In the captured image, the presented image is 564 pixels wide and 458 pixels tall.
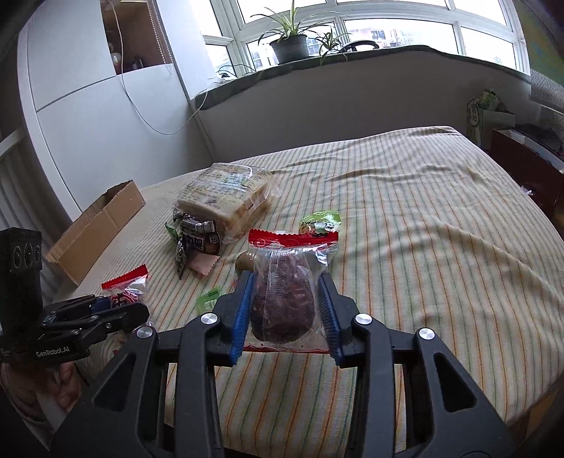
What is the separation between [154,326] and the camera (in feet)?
0.503

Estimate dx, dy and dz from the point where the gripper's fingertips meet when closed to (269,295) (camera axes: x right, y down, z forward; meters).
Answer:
(-0.007, -0.006, -0.042)

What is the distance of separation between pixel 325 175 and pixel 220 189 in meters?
0.135

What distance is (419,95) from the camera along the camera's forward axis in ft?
1.791

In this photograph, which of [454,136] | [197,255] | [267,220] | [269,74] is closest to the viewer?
[197,255]

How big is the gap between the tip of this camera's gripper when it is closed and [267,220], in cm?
11.2

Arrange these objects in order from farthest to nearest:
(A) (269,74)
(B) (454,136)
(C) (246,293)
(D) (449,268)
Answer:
(A) (269,74)
(B) (454,136)
(D) (449,268)
(C) (246,293)

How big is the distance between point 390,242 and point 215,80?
1157mm

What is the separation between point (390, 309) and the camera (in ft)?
0.385

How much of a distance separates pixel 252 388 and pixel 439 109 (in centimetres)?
89.3

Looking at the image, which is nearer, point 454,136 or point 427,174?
point 427,174

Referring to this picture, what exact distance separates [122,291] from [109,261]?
17.8 cm

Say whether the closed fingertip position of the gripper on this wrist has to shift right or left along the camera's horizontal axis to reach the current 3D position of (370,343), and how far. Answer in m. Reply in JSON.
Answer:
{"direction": "right", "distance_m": 0.027}

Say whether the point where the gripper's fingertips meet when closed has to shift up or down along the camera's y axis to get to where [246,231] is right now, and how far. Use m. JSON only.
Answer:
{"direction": "up", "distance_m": 0.027}

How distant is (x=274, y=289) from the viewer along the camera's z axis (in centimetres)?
8.8

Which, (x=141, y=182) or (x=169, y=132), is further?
(x=169, y=132)

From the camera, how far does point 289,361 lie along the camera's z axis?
11.1 cm

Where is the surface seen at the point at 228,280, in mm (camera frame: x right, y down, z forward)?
(-46, 49, 178)

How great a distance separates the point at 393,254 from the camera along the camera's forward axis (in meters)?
0.148

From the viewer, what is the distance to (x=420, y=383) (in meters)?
0.042

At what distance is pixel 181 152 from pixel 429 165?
802 millimetres

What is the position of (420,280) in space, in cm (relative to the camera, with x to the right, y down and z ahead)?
(9.4, 4.0, 12.4)

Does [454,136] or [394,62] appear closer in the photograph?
[454,136]

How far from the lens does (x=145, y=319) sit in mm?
139

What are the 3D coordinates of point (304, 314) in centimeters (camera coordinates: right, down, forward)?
(0.9, 3.8, 8.4)

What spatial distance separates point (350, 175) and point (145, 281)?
0.844 feet

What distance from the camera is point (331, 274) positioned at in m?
0.154
